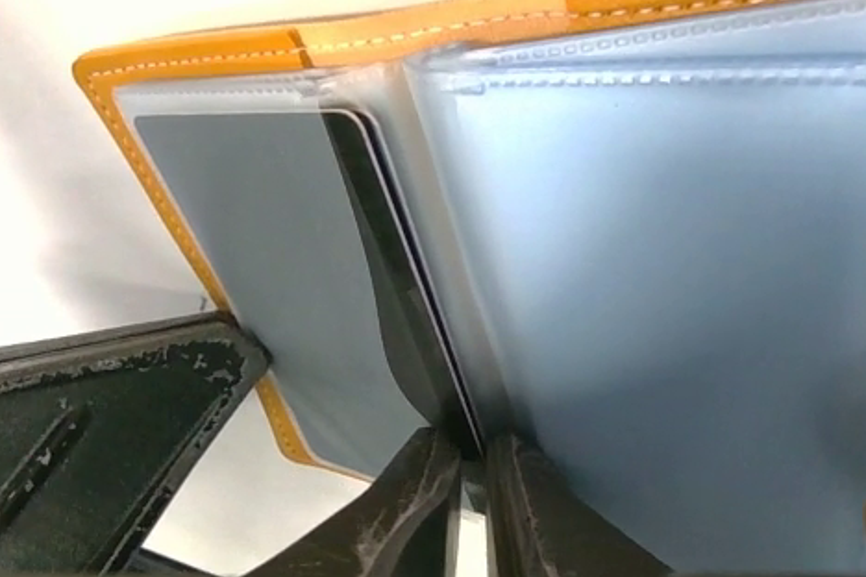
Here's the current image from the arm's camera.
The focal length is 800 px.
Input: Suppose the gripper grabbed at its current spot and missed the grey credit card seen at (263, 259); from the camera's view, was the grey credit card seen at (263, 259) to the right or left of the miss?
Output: left
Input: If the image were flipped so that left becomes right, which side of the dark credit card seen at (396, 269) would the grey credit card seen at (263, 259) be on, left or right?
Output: right
